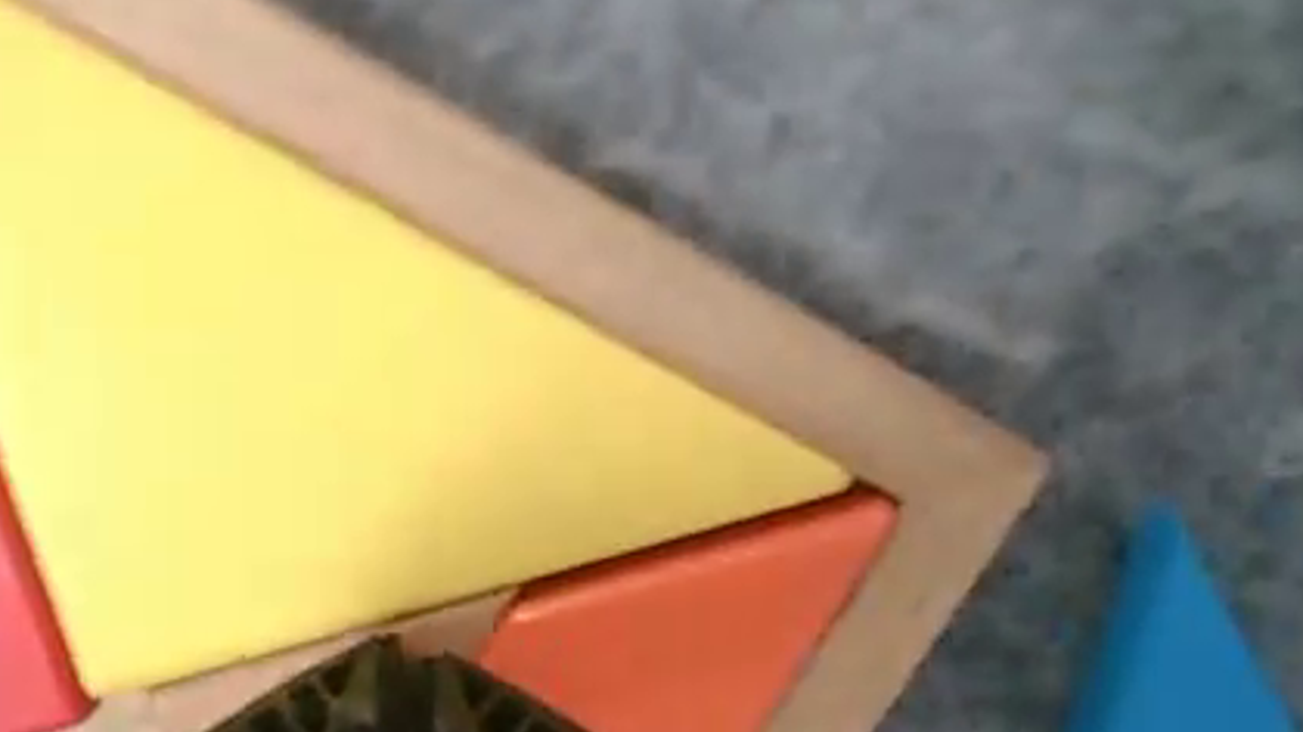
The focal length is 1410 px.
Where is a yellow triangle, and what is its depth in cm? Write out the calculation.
Pixel: (283, 426)
Endpoints: (68, 646), (330, 182)
Size in pixels = √((330 − 68)² + (646 − 182)²) = 533 px
True size ≈ 4.6 cm
Depth = focal length × true size / size in pixels = 1410 × 4.6 / 533 = 12.2 cm
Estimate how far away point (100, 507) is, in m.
0.12
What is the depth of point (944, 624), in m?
0.12
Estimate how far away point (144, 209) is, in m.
0.11
